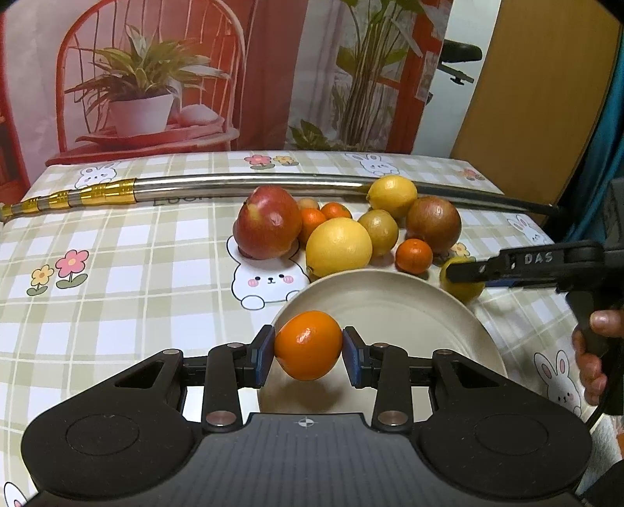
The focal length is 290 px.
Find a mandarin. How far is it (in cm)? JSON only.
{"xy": [308, 345], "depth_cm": 13.7}
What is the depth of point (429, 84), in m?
0.634
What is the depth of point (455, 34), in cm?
76.6
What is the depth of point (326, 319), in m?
0.148
